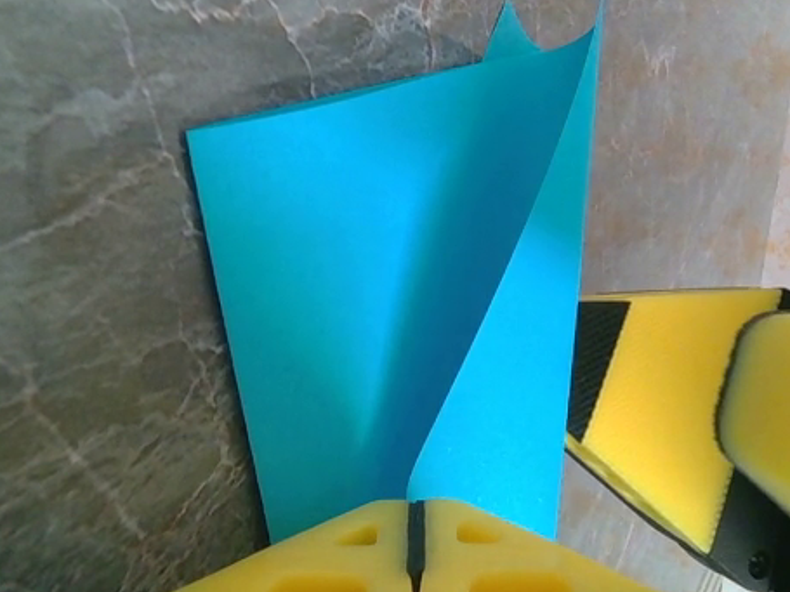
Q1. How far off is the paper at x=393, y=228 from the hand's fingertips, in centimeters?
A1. 4 centimeters

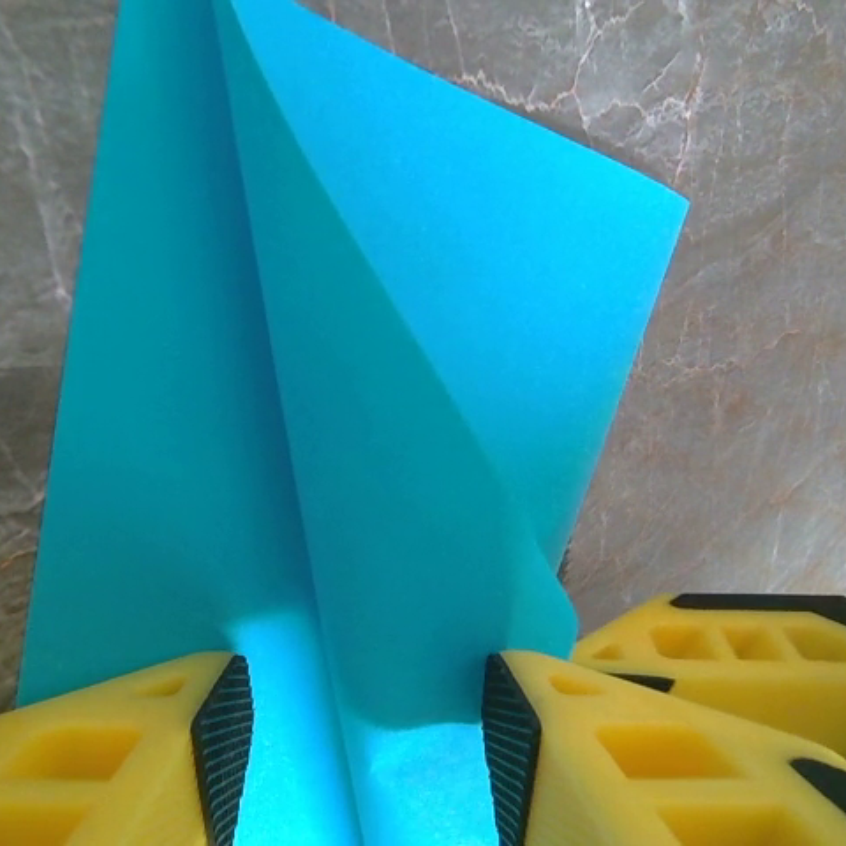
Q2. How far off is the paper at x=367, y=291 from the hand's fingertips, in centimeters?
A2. 5 centimeters

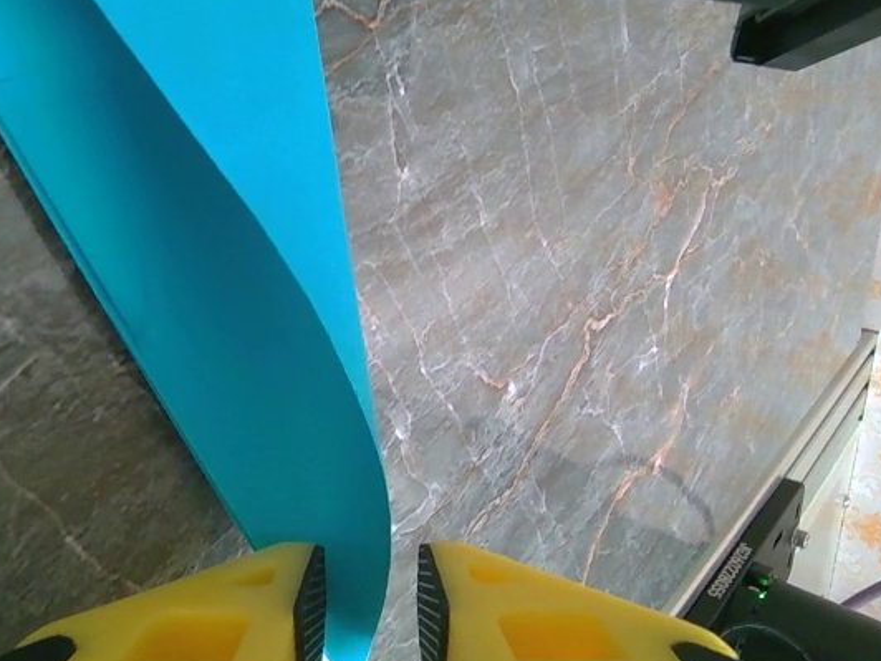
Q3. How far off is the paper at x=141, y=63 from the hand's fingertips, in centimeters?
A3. 7 centimeters

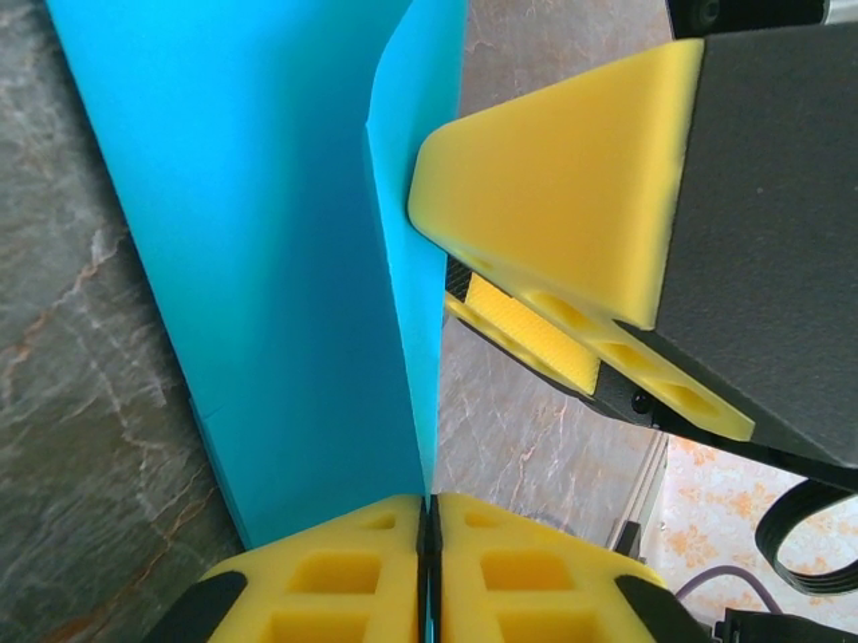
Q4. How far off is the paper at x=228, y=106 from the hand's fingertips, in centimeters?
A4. 7 centimeters

